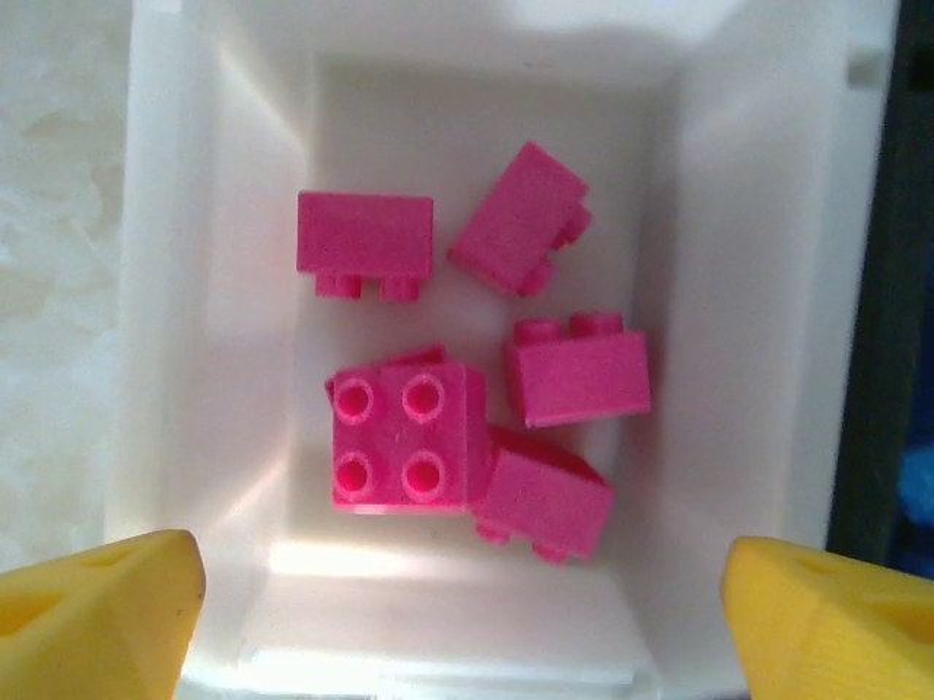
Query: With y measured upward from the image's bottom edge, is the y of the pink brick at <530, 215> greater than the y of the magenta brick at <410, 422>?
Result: yes
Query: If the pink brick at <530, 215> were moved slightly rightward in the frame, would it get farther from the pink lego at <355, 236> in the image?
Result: yes
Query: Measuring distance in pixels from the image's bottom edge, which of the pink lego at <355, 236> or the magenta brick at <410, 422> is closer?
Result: the magenta brick
